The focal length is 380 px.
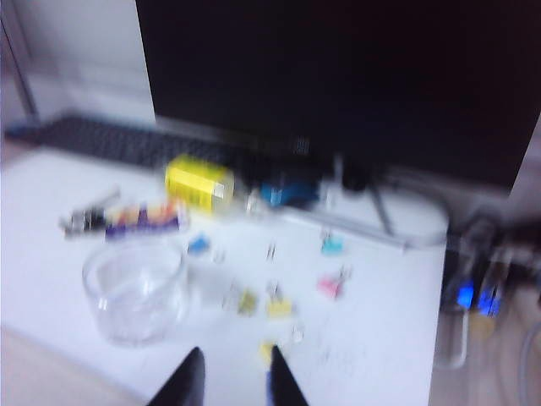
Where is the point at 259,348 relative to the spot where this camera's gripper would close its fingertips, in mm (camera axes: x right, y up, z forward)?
(-7, -110, 292)

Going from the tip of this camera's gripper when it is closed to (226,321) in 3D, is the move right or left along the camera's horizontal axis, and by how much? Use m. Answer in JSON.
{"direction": "left", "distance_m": 0.043}

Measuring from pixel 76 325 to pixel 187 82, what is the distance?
0.370 metres

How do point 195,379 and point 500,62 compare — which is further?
point 500,62

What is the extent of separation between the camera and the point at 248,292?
448 mm

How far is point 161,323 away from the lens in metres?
0.412

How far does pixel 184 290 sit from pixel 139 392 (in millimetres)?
122

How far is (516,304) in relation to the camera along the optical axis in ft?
1.672

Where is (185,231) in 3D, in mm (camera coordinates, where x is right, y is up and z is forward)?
(-127, -42, 543)

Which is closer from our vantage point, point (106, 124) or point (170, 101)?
point (170, 101)

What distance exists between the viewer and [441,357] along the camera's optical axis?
44.9 cm

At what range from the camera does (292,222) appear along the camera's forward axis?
565 mm

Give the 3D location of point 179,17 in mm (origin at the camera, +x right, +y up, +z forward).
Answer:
(-133, 256, 535)

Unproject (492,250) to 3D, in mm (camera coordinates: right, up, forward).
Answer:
(296, -67, 528)

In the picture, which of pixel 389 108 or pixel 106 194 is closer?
pixel 389 108

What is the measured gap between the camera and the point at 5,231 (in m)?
0.537

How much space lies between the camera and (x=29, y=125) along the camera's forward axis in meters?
0.892

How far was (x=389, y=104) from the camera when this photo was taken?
47.4 cm

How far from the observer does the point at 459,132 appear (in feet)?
1.496

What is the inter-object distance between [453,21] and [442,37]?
0.71 inches

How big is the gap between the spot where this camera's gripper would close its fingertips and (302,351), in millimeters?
313

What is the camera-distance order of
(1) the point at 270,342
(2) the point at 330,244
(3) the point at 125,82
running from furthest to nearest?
(3) the point at 125,82
(2) the point at 330,244
(1) the point at 270,342

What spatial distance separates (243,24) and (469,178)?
348 mm

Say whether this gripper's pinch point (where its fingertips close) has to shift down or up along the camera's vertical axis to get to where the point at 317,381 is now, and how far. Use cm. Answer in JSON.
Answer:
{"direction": "down", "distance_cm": 13.0}

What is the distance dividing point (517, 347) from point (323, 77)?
0.405 m

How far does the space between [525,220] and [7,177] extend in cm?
84.2

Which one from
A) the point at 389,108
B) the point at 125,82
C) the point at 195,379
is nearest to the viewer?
the point at 195,379
